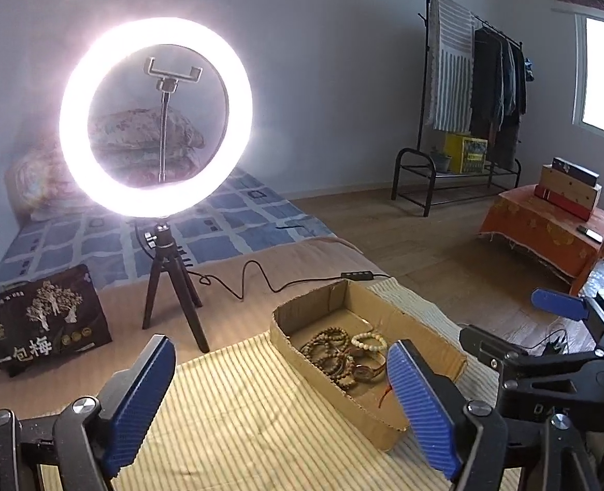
I'd like to know the distance between the surface at (444, 465) and the surface at (476, 318). Tell me briefly.
~1.21 m
What's the z-distance of the surface at (248, 7) from the camera? Tell me briefly.
I'd say 1.38 m.
Find the depth of the surface at (476, 318). Tell me briefly.
Looks like 1.07 m.
